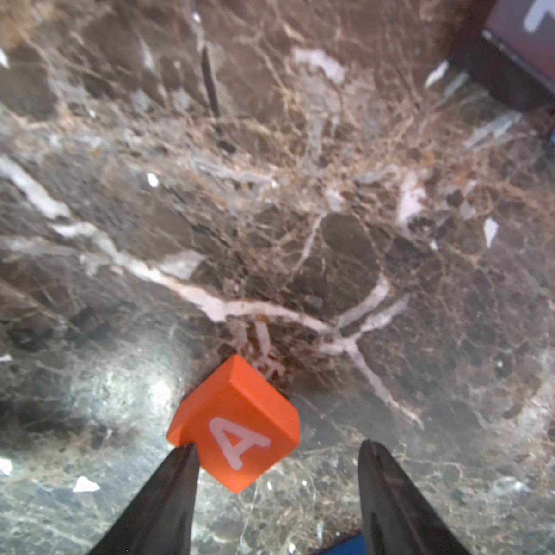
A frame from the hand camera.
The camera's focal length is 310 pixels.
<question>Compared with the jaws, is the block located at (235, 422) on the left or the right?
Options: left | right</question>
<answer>left</answer>
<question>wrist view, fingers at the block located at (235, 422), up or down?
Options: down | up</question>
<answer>up</answer>
